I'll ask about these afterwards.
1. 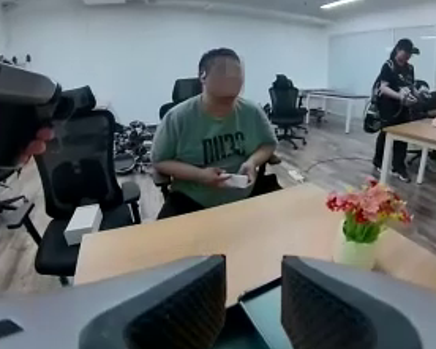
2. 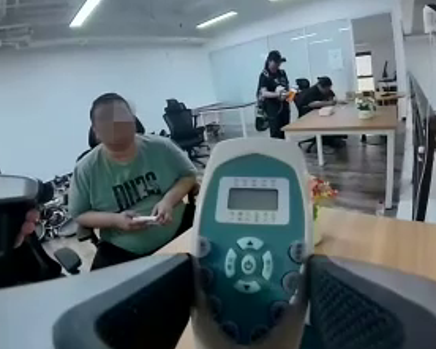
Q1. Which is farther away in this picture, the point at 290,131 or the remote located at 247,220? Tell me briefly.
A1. the point at 290,131

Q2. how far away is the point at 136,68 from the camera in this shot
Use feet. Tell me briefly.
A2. 17.3 ft from the camera.

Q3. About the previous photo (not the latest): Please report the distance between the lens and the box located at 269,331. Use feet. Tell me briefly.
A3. Somewhere near 1.0 ft.

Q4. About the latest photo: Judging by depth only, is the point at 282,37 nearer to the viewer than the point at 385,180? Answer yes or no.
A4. No

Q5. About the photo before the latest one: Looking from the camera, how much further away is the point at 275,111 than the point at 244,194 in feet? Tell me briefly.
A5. 9.0 ft farther.

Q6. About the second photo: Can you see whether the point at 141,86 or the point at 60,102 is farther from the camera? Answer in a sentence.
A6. The point at 141,86, it's more distant.

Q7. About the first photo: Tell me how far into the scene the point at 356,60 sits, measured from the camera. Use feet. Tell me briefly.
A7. 15.6 ft or so.

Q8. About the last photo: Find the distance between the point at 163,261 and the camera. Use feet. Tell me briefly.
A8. Depth: 0.3 ft.

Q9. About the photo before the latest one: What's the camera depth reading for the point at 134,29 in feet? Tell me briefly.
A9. 14.8 ft or so.

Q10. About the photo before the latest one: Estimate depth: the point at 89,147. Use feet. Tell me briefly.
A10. Close to 4.4 ft.

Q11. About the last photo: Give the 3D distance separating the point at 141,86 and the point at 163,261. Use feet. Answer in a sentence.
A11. It comes to 19.8 ft.

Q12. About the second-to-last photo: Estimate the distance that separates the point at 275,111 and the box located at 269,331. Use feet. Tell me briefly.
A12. Around 13.0 ft, point to point.

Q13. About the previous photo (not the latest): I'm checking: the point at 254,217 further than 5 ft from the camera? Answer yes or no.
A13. No

